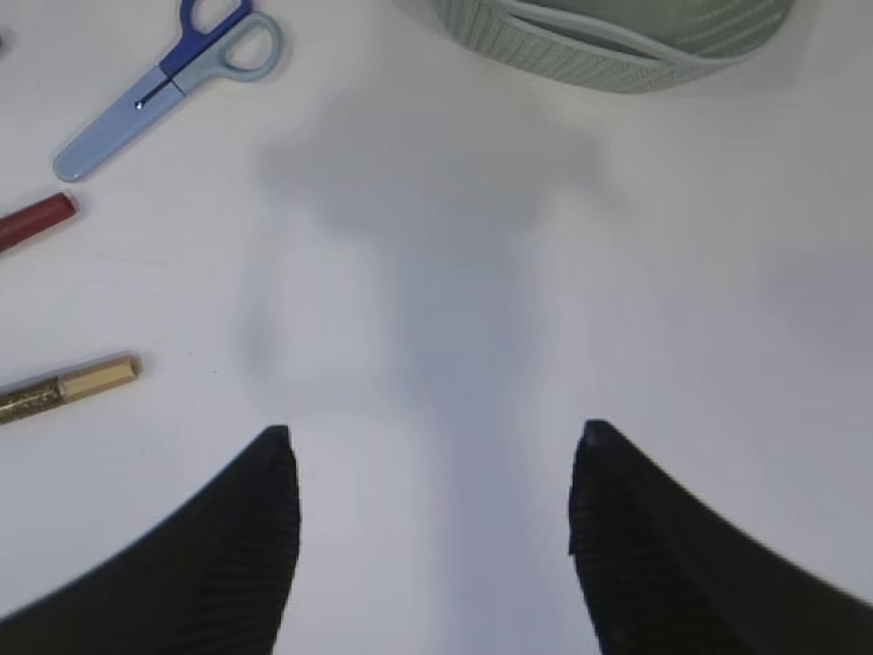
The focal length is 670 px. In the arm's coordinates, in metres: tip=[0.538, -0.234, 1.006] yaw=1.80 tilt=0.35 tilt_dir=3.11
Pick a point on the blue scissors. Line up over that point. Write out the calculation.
Blue scissors: at (164, 81)
Where the gripper would land: (383, 315)
Offset right in the picture ≈ -0.100 m
Offset up in the picture ≈ 0.111 m
Picture right, in the arm's axes = (cos(yaw), sin(yaw)) = (cos(1.80), sin(1.80)) = (-0.227, 0.974)
Picture up, in the arm's axes = (-sin(yaw), cos(yaw)) = (-0.974, -0.227)
Move = offset right × picture right + offset up × picture up = -0.100 × (-0.227, 0.974) + 0.111 × (-0.974, -0.227) = (-0.085, -0.123) m
Target = tip + move = (0.538, -0.234) + (-0.085, -0.123) = (0.453, -0.357) m
Length of the move = √((-0.085)² + (-0.123)²) = 0.150 m
Lined up to begin with (within 0.02 m)? 0.150 ≥ 0.02, so no
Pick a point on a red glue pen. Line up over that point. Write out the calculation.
Red glue pen: at (34, 223)
Where the gripper would land: (383, 315)
Offset right in the picture ≈ -0.157 m
Offset up in the picture ≈ 0.045 m
Picture right, in the arm's axes = (cos(yaw), sin(yaw)) = (cos(1.80), sin(1.80)) = (-0.227, 0.974)
Picture up, in the arm's axes = (-sin(yaw), cos(yaw)) = (-0.974, -0.227)
Move = offset right × picture right + offset up × picture up = -0.157 × (-0.227, 0.974) + 0.045 × (-0.974, -0.227) = (-0.008, -0.163) m
Target = tip + move = (0.538, -0.234) + (-0.008, -0.163) = (0.530, -0.397) m
Length of the move = √((-0.008)² + (-0.163)²) = 0.163 m
Lined up to begin with (within 0.02 m)? 0.163 ≥ 0.02, so no
